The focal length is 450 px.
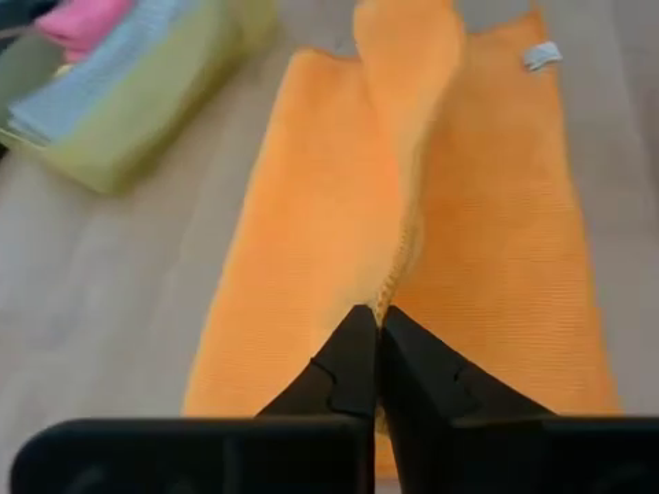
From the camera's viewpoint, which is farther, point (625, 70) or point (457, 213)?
point (625, 70)

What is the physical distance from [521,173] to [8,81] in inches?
17.08

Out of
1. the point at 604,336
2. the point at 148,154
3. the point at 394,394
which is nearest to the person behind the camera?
the point at 394,394

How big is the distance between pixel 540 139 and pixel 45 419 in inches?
12.97

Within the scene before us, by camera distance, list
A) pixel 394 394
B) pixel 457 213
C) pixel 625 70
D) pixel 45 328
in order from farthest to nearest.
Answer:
pixel 45 328 → pixel 625 70 → pixel 457 213 → pixel 394 394

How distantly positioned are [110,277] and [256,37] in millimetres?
245

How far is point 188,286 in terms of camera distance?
11.06 inches

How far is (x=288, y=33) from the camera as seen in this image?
399mm

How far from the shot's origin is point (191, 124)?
37.1cm

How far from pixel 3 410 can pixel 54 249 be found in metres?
0.12

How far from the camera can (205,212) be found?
31.2cm

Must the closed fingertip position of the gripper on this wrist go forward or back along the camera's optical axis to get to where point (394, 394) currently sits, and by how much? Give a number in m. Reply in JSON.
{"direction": "back", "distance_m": 0.024}

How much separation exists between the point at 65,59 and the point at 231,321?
0.35 metres

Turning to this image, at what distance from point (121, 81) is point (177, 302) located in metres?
0.18

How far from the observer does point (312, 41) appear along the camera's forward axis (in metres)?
0.38

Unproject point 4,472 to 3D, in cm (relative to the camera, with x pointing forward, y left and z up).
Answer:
(25.0, 18.4, -12.8)

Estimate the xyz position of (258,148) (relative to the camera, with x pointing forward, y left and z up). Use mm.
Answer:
(330, 52, 72)

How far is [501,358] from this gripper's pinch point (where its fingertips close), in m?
0.10

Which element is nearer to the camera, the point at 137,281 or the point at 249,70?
the point at 137,281

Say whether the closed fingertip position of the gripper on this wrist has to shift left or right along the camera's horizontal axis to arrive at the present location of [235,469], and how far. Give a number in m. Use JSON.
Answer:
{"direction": "left", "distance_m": 0.019}

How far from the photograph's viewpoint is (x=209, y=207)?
0.31 m

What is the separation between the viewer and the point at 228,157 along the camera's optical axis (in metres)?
0.34

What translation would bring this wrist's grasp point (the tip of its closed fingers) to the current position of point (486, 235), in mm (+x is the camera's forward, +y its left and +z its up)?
(112, -67, 26)

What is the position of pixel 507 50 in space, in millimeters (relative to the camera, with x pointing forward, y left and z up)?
(293, -119, 131)

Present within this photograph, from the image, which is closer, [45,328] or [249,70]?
[45,328]

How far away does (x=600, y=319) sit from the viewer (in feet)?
0.65

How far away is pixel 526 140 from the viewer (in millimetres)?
250
